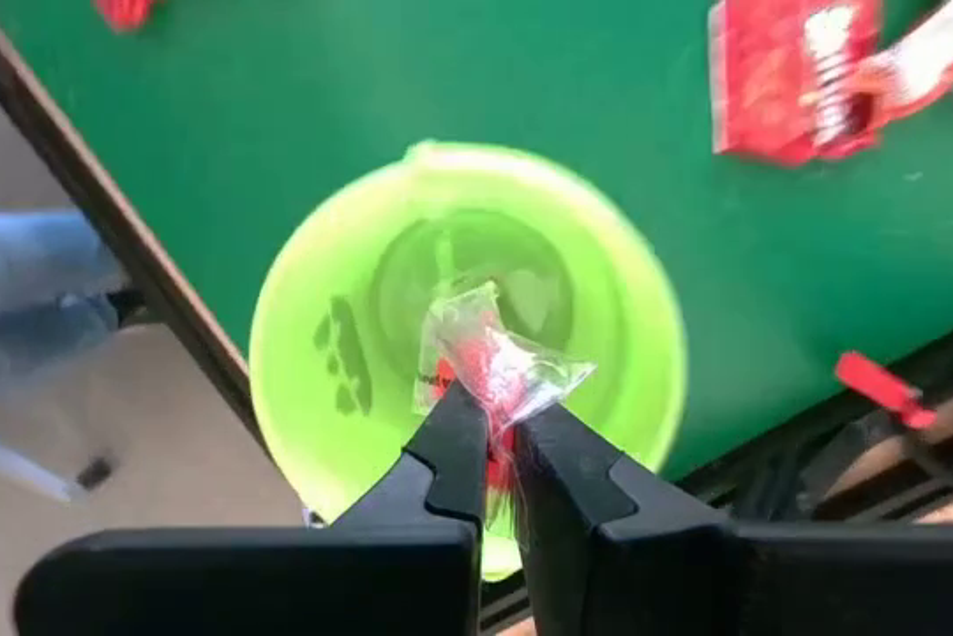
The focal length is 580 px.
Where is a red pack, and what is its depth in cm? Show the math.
Pixel: (793, 45)
Edge pixels: (712, 82), (847, 82)
Span in pixels = 847 - 712 = 135 px
Actual span ~ 5.9 cm
Distance from the camera = focal length * actual span / span in pixels = 580 * 5.9 / 135 = 25.3 cm
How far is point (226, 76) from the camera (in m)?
0.29
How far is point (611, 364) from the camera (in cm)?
23.5
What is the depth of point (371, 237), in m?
0.25
